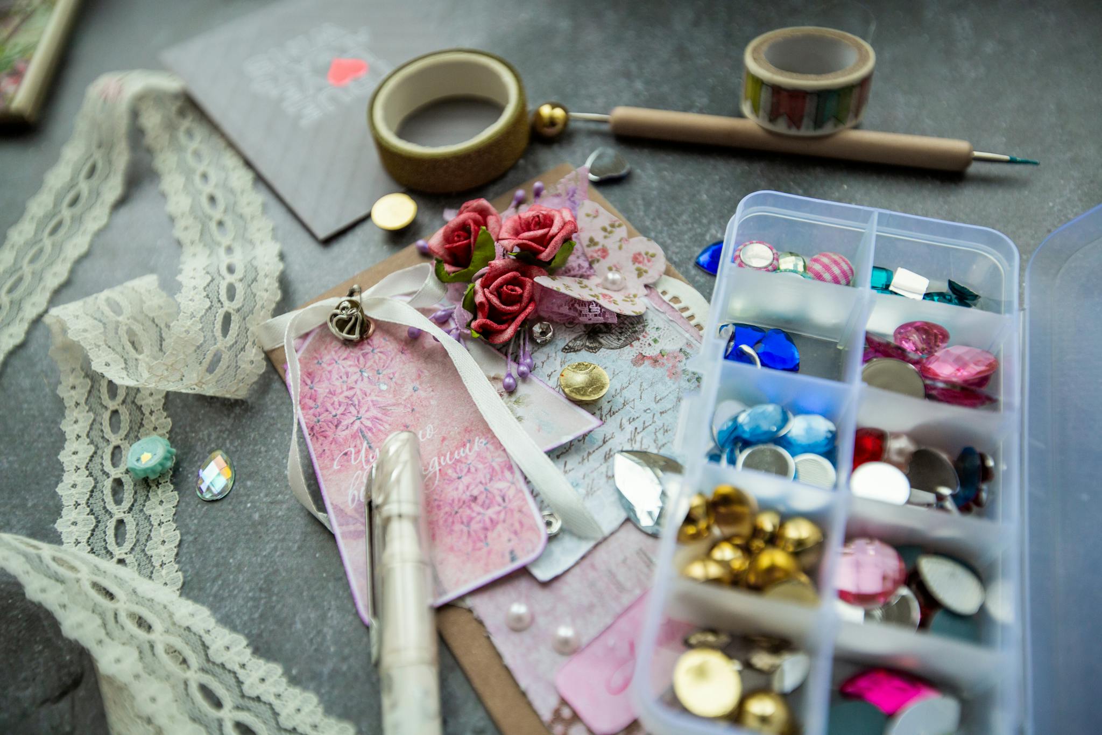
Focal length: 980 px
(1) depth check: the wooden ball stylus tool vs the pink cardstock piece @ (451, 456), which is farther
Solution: the wooden ball stylus tool
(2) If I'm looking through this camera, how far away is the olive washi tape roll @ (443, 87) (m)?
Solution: about 0.293 m
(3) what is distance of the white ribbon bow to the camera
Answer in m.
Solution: about 0.238 m
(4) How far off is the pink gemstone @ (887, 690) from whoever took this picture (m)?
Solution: about 0.193 m
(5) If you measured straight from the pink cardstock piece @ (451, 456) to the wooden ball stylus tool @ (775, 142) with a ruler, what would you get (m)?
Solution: about 0.128 m
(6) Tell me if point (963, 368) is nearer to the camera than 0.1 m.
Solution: no
